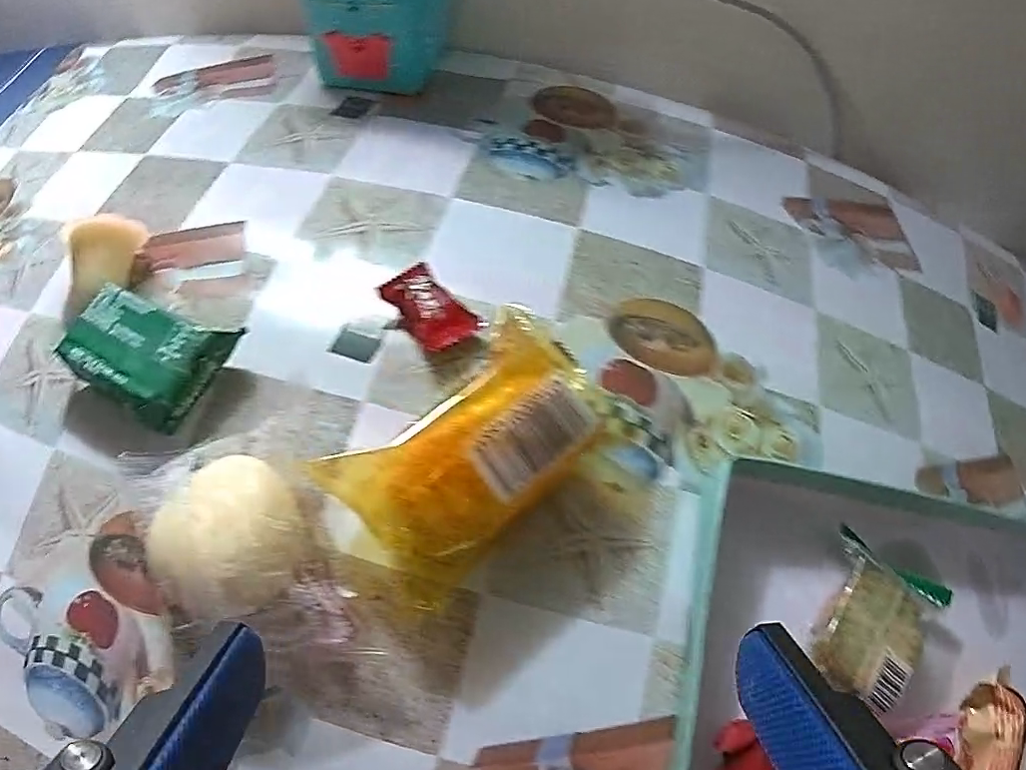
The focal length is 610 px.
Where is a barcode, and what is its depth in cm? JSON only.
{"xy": [538, 436], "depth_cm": 20.3}
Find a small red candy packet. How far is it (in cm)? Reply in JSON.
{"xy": [425, 310], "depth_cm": 24.5}
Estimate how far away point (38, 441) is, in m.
0.222
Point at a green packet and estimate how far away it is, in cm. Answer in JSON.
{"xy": [150, 353], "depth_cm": 21.7}
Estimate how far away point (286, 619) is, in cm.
17.8
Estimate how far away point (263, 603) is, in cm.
17.6
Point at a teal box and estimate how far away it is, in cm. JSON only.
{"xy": [374, 28], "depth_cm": 27.6}
